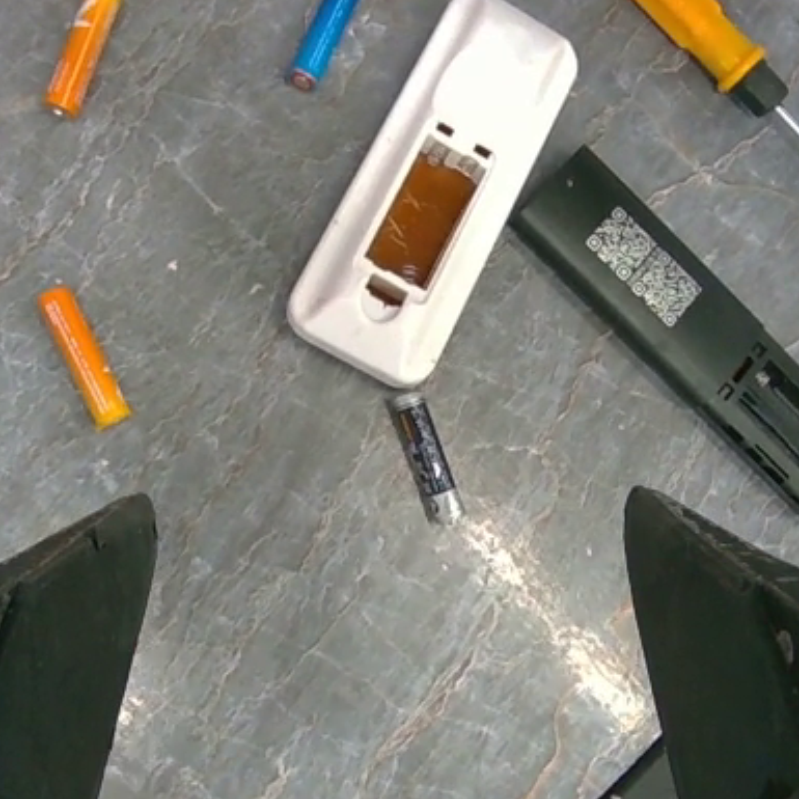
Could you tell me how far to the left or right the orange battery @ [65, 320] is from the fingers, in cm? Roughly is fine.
left: 9 cm
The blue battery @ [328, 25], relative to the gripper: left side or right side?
left
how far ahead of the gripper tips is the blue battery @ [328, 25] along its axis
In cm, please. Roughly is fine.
around 18 cm
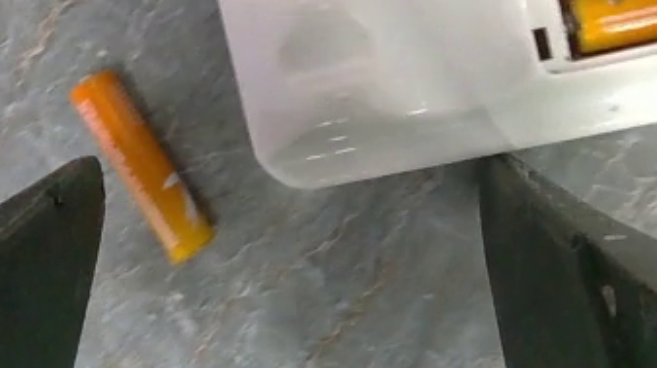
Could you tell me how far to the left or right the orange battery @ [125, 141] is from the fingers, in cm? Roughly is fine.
left: 3 cm
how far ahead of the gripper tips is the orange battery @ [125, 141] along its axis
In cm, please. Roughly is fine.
around 1 cm
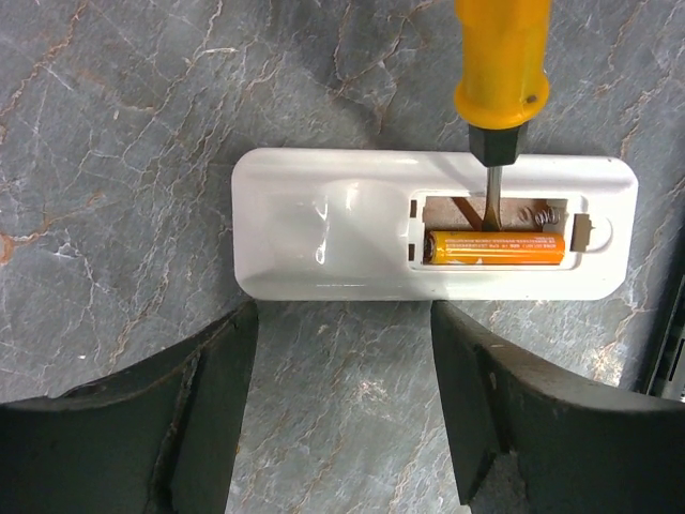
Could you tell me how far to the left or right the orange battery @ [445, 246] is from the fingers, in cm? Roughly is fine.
right: 3 cm
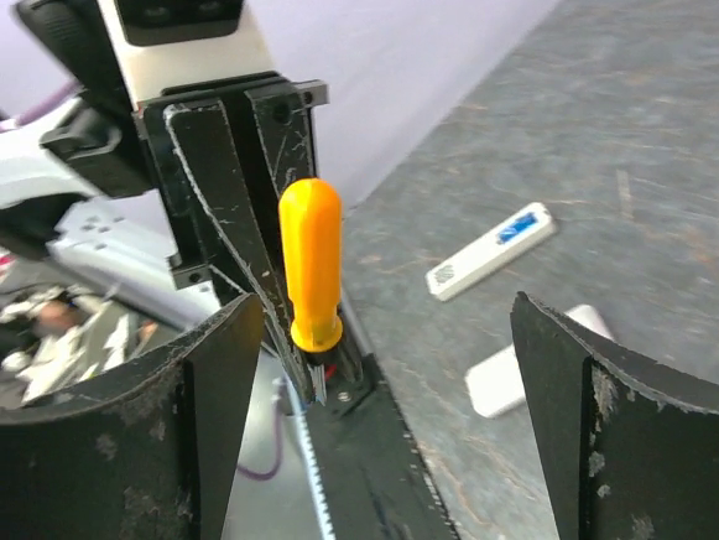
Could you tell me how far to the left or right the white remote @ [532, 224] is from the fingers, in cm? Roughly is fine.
right: 15 cm
